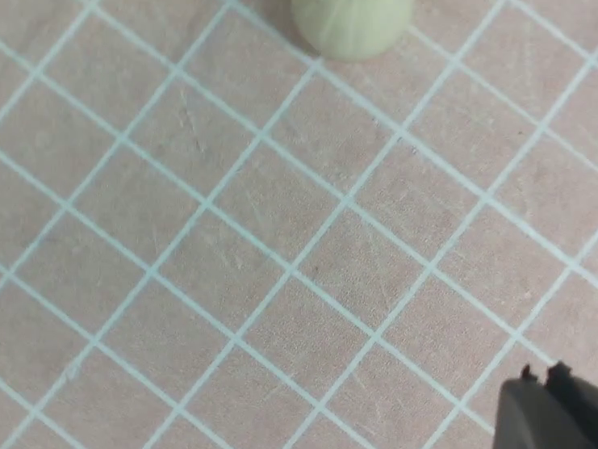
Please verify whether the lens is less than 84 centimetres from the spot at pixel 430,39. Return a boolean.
true
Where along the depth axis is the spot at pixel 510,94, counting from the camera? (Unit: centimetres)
33.9 centimetres
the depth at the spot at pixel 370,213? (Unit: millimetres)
331 millimetres
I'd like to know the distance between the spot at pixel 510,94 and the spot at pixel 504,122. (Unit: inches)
0.5 inches
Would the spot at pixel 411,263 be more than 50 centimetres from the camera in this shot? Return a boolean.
false
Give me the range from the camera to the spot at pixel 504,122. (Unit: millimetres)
337 millimetres
